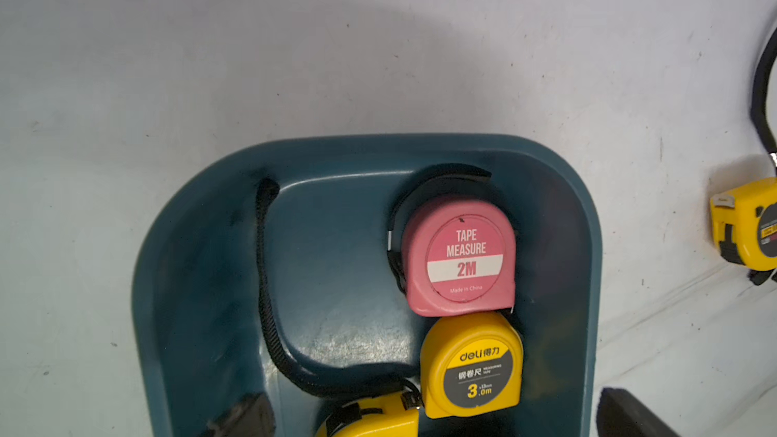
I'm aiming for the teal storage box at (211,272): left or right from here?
left
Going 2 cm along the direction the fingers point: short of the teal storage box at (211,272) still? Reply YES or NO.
YES
